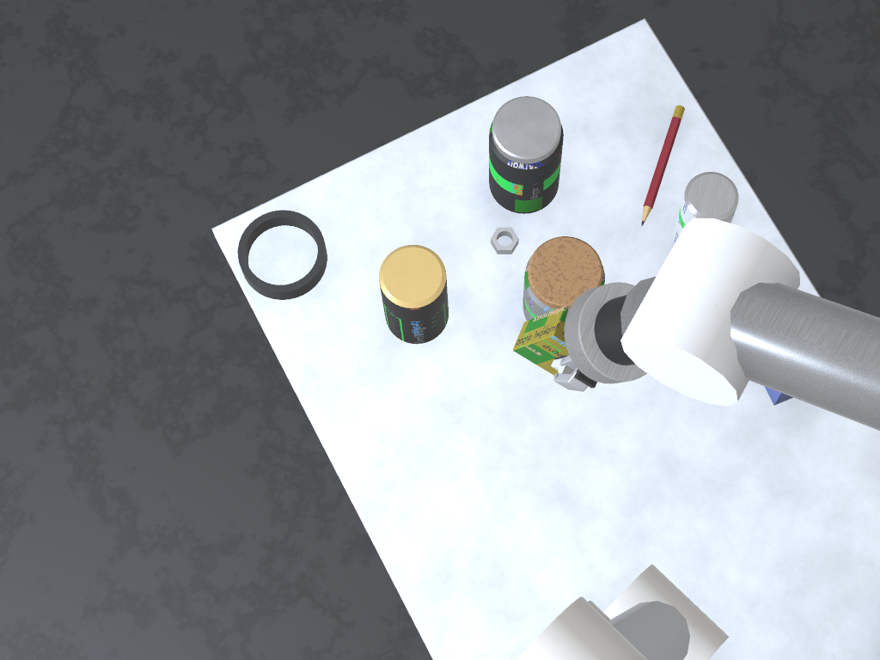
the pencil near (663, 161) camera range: 1.85 meters
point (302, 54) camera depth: 2.92 meters
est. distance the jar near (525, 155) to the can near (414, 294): 0.18 meters
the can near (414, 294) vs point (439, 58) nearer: The can near (414, 294)
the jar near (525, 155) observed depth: 1.71 meters
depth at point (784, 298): 1.24 meters
